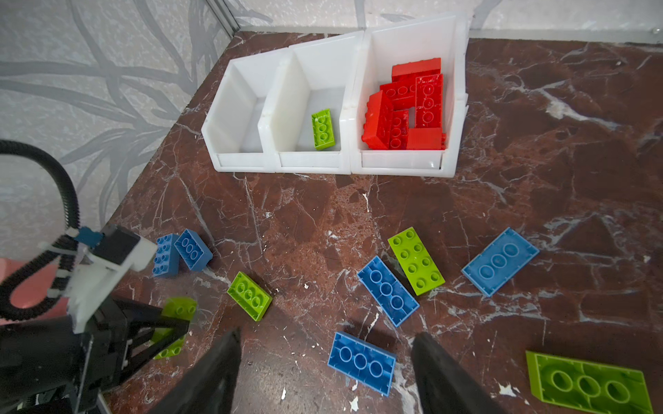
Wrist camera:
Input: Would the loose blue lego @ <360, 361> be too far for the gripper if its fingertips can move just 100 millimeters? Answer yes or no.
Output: Yes
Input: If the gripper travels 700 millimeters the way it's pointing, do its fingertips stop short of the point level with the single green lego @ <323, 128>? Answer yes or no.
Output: No
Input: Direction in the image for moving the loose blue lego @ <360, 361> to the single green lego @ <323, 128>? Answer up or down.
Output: Up
